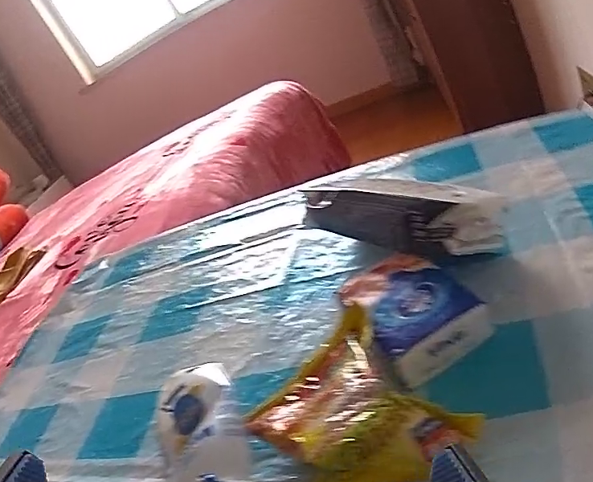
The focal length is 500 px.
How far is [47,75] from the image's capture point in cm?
277.8

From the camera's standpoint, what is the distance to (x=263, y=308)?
0.34 metres

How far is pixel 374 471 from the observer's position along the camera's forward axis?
0.553 feet

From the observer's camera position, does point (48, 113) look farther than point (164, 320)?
Yes

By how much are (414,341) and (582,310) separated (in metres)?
0.09

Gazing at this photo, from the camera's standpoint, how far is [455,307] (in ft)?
0.73

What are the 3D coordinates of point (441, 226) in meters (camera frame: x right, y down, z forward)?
(0.076, -0.009, 0.252)

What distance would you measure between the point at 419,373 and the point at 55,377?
319 mm

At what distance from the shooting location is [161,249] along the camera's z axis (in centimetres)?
50.9

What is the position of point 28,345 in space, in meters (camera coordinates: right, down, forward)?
(-0.284, 0.104, 0.462)

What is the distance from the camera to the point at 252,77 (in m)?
2.70

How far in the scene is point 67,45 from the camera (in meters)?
2.69

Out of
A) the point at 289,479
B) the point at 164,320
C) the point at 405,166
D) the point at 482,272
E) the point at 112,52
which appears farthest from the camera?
the point at 112,52

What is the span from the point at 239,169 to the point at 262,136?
22.2cm

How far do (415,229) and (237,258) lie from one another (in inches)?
7.50

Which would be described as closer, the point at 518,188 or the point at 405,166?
the point at 518,188

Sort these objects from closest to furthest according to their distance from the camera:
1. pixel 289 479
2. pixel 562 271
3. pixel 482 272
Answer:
pixel 289 479
pixel 562 271
pixel 482 272

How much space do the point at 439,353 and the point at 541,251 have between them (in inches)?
3.95

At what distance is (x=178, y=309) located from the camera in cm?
38.6

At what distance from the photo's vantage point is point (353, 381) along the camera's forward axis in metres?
0.19

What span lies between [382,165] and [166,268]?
8.82 inches

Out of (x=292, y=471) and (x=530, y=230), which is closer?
(x=292, y=471)

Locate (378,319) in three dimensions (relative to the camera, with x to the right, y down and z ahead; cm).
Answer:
(4.0, 3.7, 23.6)
